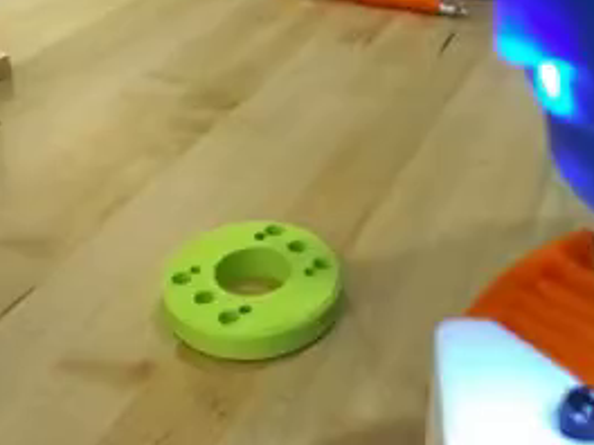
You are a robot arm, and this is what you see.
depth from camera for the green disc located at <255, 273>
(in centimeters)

The green disc located at <255, 273> lies at roughly 42.0 cm from the camera.

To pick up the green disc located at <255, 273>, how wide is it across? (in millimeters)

Side to side, the width of the green disc located at <255, 273> is about 83 mm.

